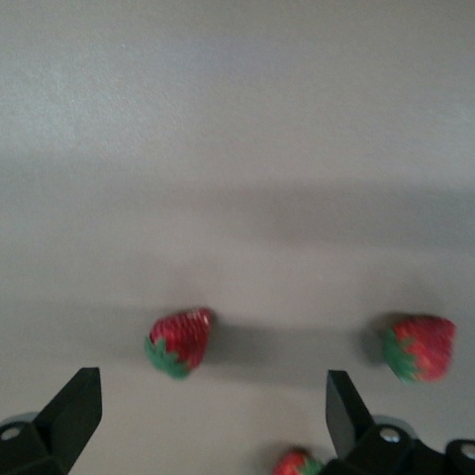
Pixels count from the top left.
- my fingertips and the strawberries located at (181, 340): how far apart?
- 30 mm.
